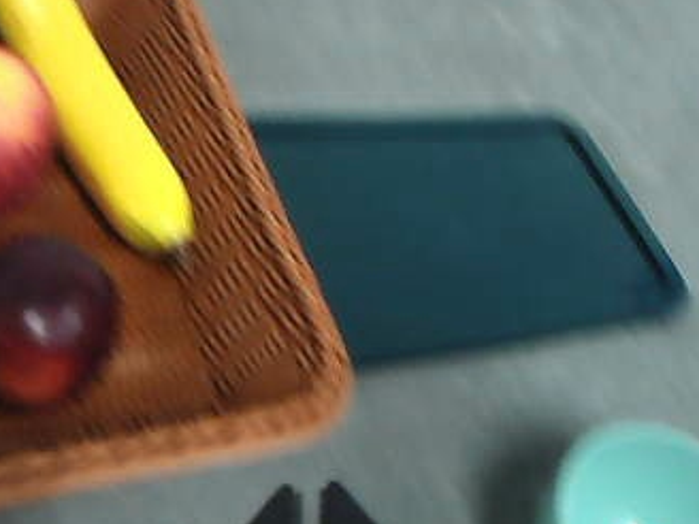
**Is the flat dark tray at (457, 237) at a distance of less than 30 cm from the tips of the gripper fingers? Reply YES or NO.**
NO

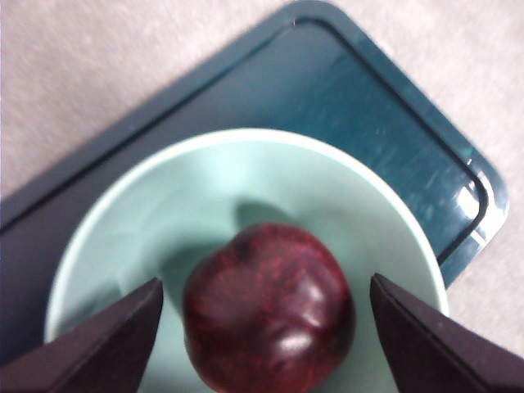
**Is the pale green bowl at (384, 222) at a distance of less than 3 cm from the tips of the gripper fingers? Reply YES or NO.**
NO

